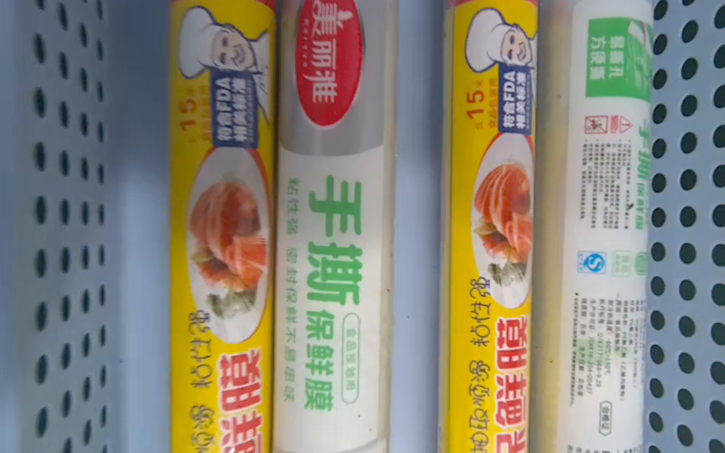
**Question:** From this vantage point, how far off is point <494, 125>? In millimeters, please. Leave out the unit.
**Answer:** 199

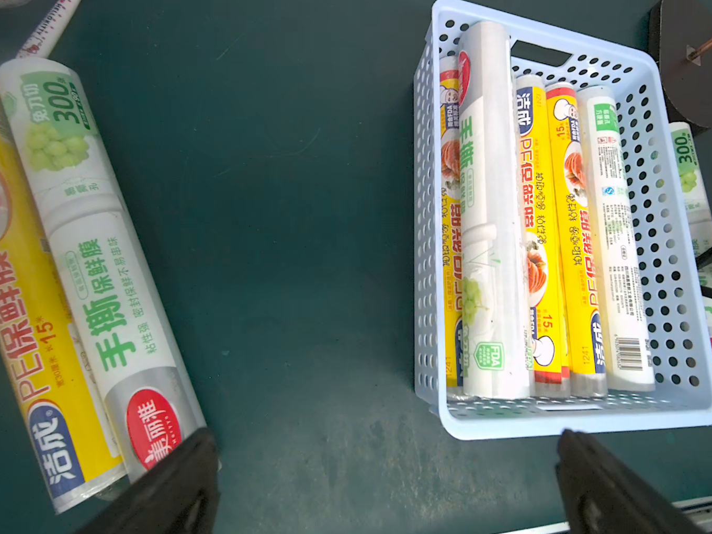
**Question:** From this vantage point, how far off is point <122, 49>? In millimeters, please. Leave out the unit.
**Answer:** 326

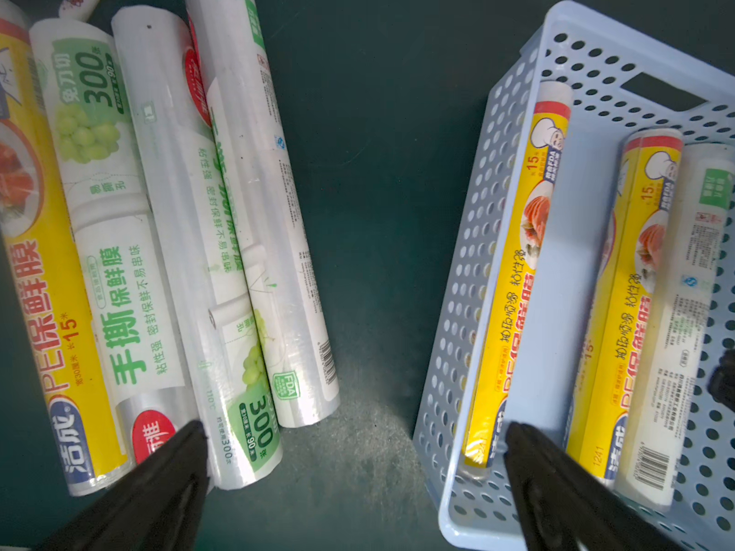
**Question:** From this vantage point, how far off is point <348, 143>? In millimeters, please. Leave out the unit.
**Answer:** 260

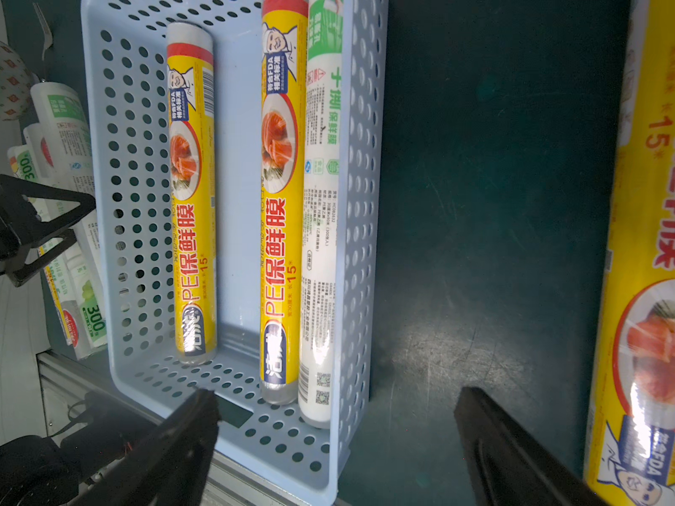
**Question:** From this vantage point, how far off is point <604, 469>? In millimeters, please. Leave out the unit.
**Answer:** 159

